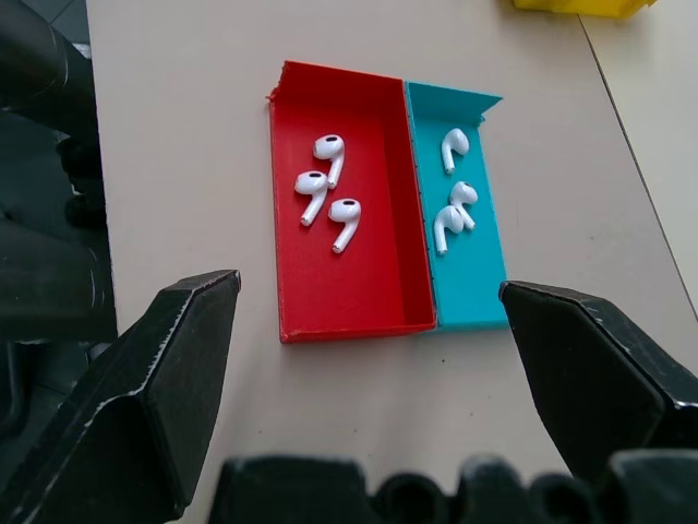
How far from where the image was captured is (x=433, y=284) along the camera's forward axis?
0.220 m

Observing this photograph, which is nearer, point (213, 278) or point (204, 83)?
point (213, 278)

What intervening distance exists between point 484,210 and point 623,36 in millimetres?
280

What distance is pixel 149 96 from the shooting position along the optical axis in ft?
0.774

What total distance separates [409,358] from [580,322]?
0.558 ft

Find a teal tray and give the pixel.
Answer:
[480, 294]

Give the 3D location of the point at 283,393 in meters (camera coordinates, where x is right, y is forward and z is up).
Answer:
(-0.030, 0.210, -0.065)

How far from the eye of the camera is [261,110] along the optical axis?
0.838 feet

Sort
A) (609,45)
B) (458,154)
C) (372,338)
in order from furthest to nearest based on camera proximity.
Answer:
(609,45) > (458,154) > (372,338)

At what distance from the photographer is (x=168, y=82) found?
242 mm

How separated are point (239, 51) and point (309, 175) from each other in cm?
9.6

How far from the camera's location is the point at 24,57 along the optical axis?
1.333ft

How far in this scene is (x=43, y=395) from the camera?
0.766 metres

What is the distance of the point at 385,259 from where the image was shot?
0.247 meters

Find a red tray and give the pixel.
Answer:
[343, 294]

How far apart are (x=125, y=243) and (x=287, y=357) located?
9.7 cm

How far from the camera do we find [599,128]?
35.6 cm

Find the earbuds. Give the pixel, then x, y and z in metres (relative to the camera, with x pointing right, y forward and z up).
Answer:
(313, 183), at (-0.016, 0.234, 0.042)

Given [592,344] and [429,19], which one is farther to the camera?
[429,19]

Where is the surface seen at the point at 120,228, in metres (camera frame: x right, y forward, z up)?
(-0.109, 0.211, 0.016)
